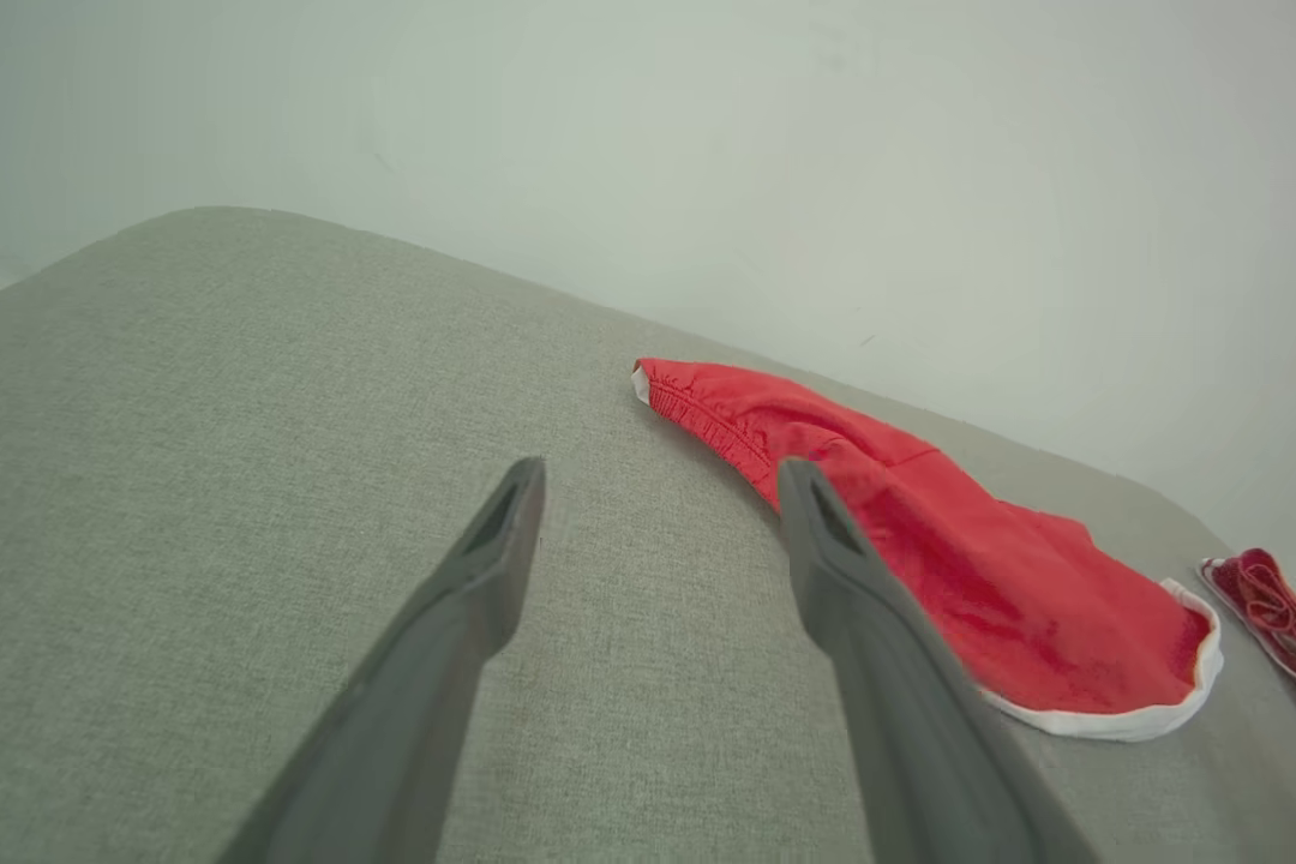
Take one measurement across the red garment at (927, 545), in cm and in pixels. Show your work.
Real size ≈ 32.5 cm
Endpoints: (638, 366), (1194, 711)
Apparent size = √((1194 - 638)² + (711 - 366)²) = 654 px
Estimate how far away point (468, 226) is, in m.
0.598
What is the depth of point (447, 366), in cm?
31.9
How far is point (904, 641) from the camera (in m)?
0.067
